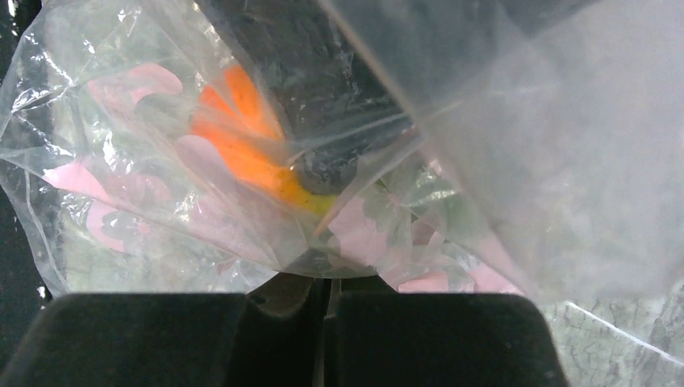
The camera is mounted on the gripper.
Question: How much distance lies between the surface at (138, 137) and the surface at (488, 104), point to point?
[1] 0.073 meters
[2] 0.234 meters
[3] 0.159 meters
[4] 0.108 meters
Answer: 3

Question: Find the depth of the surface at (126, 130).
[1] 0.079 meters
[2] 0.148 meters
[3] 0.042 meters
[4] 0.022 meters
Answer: 2

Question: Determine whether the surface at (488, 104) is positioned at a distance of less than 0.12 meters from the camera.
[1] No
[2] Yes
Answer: 1

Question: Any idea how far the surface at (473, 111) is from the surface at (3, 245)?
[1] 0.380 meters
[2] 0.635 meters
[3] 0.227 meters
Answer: 3

